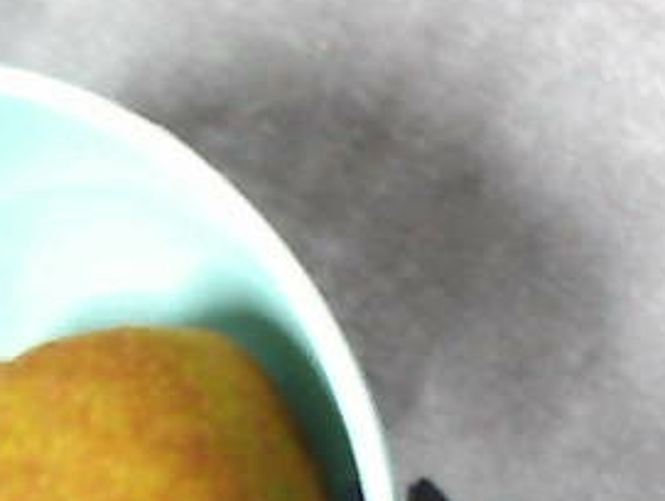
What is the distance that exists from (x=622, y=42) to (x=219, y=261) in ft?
0.231

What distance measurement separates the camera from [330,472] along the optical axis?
14.1 centimetres

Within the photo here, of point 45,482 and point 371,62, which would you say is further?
point 371,62

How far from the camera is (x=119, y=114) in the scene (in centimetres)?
11.9

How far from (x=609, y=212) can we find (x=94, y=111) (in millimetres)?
81

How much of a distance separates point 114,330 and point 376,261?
48 mm

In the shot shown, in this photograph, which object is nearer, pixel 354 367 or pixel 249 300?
pixel 354 367

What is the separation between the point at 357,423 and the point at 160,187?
46mm

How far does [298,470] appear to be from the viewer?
0.137m

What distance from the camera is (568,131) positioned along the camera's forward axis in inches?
6.58

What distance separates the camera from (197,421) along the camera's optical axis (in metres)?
0.131

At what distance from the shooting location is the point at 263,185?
0.593ft

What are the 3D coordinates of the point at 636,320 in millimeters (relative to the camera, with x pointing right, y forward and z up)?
(45, 161, -10)

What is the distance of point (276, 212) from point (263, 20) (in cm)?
3.2

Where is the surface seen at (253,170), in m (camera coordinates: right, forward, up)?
(-0.013, 0.181, 0.013)

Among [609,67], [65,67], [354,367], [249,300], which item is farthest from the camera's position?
[65,67]

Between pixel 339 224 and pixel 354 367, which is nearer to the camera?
pixel 354 367

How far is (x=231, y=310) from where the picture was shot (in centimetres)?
15.0

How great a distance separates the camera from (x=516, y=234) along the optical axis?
0.167 m

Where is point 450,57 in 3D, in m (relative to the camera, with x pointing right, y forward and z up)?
(0.019, 0.174, 0.030)

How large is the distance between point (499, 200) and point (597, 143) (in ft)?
0.056

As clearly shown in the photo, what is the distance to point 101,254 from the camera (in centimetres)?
15.6

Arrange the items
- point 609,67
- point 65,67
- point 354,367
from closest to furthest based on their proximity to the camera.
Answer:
point 354,367, point 609,67, point 65,67
